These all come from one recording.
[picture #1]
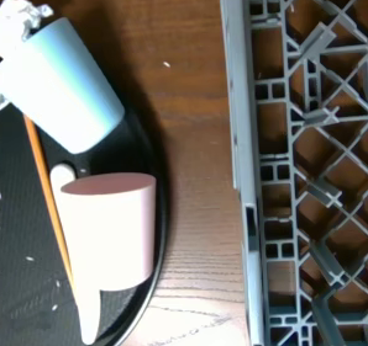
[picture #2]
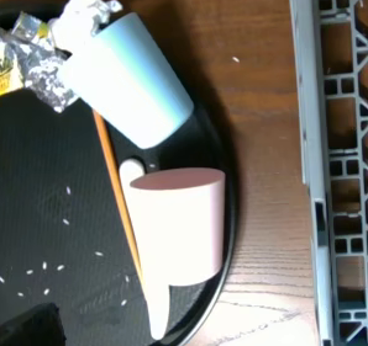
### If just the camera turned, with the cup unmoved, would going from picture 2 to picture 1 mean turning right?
Yes

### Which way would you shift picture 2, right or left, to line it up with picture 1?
Left

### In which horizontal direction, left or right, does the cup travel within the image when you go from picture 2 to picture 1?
Left

